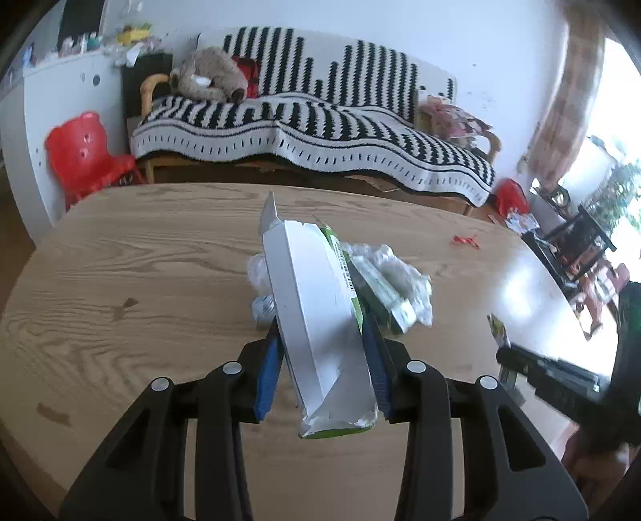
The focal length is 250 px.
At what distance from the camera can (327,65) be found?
1036 millimetres

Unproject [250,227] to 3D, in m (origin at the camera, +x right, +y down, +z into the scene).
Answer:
(-0.104, -0.048, 0.352)

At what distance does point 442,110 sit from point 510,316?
1171 mm

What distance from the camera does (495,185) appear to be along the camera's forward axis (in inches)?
71.11

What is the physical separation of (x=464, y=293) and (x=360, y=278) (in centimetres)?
20.0

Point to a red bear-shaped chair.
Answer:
(83, 152)

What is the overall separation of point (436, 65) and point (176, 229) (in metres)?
1.76

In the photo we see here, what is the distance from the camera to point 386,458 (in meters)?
0.16

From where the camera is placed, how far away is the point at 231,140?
0.78 metres

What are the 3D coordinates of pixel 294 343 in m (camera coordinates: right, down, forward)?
(-0.011, 0.035, 0.100)

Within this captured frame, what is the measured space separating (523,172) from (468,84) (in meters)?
1.14

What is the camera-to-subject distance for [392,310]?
0.24m

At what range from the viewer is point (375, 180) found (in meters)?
0.94

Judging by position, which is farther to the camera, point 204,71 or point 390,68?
point 390,68

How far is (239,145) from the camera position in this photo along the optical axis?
31.25 inches

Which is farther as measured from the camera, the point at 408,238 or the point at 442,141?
the point at 442,141

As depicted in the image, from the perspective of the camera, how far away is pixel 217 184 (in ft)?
1.39

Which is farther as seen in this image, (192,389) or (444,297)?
(444,297)
